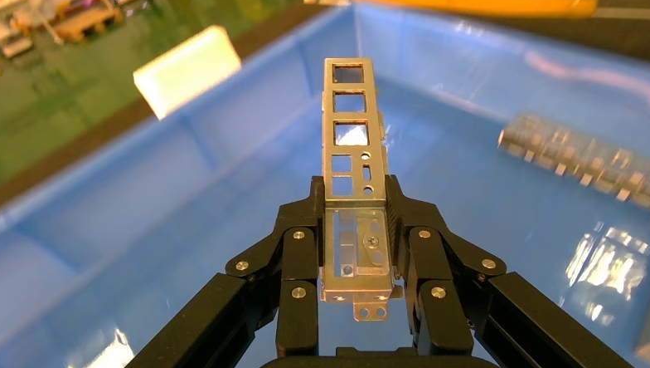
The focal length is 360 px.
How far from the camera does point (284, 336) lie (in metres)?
0.08

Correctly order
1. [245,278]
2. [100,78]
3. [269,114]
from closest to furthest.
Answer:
[245,278], [269,114], [100,78]

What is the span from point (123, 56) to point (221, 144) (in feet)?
11.30

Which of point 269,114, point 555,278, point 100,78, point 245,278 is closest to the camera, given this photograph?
point 245,278

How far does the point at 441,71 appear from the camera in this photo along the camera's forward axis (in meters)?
0.30

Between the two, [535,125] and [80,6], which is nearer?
[535,125]

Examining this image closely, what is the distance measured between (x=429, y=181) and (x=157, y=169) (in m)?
0.20

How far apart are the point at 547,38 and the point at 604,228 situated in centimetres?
27.4

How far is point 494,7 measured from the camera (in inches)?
19.09

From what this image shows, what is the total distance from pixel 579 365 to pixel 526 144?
22.1cm

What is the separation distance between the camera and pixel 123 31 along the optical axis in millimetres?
3391

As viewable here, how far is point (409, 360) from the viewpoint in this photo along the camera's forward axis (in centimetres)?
7.1

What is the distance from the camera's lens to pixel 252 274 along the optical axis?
4.14 inches

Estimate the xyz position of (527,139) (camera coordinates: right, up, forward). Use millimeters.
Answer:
(149, 32, 260)

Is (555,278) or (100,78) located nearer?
(555,278)

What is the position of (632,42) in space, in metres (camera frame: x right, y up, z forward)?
(0.317, 0.146, 0.363)

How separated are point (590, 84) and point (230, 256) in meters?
0.27

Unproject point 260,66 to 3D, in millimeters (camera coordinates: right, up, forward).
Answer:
(-50, 91, 281)

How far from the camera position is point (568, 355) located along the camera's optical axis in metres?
0.08

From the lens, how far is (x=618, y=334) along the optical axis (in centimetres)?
18.6

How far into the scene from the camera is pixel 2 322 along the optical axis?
23.0 cm

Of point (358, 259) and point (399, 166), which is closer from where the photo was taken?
point (358, 259)

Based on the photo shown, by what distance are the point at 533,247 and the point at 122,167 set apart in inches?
10.66
